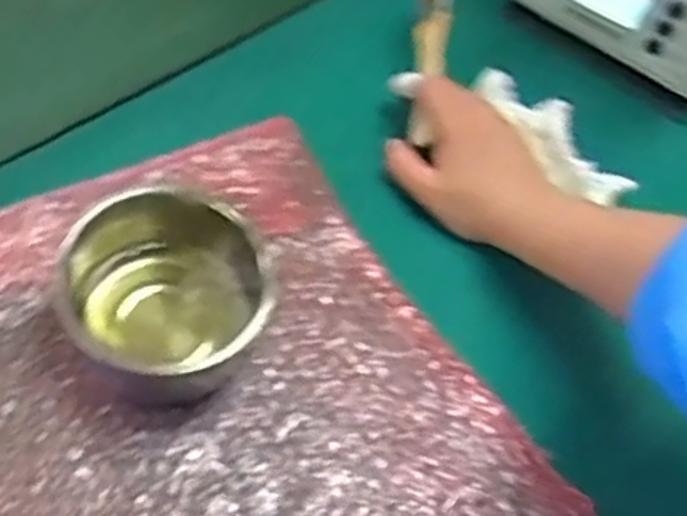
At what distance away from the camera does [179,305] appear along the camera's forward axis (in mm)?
570

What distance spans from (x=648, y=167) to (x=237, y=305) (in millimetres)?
343

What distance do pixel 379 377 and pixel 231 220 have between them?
135 millimetres

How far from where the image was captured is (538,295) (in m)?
0.652

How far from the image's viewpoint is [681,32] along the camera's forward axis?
728mm

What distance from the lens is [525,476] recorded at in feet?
1.833

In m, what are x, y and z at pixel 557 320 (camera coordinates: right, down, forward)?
(0.139, 0.043, 0.655)

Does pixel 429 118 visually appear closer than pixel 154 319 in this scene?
No

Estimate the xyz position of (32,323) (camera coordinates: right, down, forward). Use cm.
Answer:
(-19.4, 4.1, 55.2)

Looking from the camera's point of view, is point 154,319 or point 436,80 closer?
point 154,319

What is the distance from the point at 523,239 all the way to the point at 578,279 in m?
0.044

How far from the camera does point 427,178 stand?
2.116 ft

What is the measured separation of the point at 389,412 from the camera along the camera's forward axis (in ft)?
1.869

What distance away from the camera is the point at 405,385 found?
1.903ft

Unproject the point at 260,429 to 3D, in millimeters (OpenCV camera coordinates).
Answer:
(-49, 103, 547)

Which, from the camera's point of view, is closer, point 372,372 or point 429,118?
point 372,372

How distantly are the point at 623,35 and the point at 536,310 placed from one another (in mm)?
235

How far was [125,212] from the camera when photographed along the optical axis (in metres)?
0.538

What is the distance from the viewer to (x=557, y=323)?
655 mm

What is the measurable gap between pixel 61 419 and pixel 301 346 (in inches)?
6.19

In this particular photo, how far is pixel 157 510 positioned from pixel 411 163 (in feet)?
0.961
